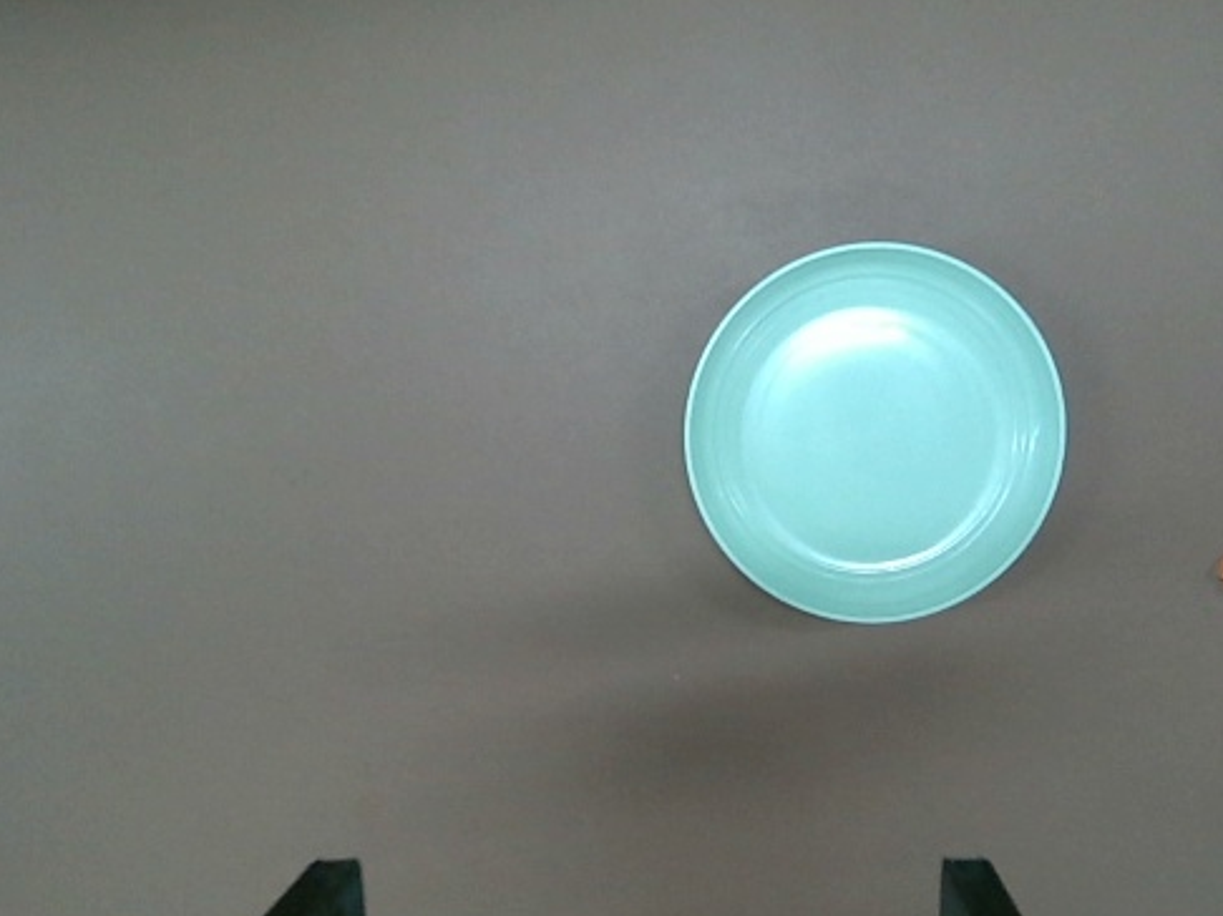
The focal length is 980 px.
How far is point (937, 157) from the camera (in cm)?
51.0
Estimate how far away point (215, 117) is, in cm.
52.1
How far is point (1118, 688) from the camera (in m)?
0.544
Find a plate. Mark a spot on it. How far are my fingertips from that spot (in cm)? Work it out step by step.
Where the fingertips would meet: pixel (656, 880), depth ≈ 16.4 cm
Plate: pixel (874, 401), depth ≈ 52.3 cm
Forward = object depth - fingertip depth = 52.3 - 16.4 = 35.9 cm
Right of the fingertips ≈ 9.4 cm
Down from the fingertips ≈ -12.1 cm
Distance = √(forward² + right² + down²) = √(35.9² + 9.4² + (-12.1)²) = 39.0 cm
